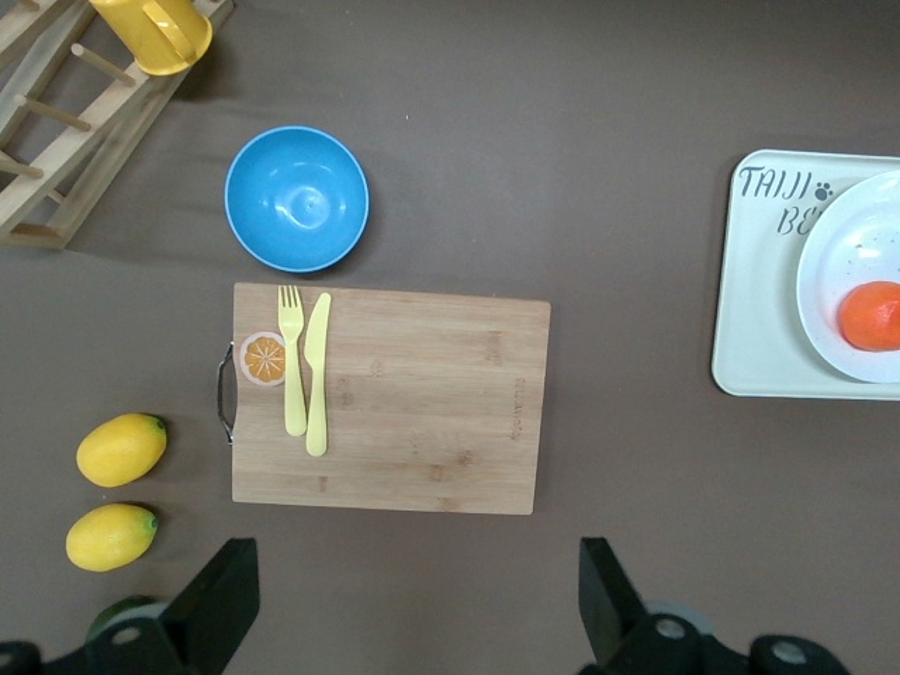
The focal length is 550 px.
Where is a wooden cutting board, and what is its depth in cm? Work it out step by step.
Pixel: (436, 376)
Edges: (238, 392), (540, 408)
Apparent span = √((540 − 238)² + (408 − 392)²) = 302 px
Actual span ≈ 32.3 cm
Depth = focal length × actual span / apparent span = 550 × 32.3 / 302 = 58.8 cm
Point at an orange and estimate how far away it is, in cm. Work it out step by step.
Pixel: (260, 357)
Edges: (262, 332), (262, 384)
Apparent span = 384 − 332 = 52 px
Actual span ≈ 5.5 cm
Depth = focal length × actual span / apparent span = 550 × 5.5 / 52 = 58.2 cm
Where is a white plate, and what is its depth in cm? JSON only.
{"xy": [851, 249], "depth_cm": 59.8}
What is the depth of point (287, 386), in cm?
57.2
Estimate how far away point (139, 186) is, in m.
0.555
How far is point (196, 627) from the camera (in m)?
0.116
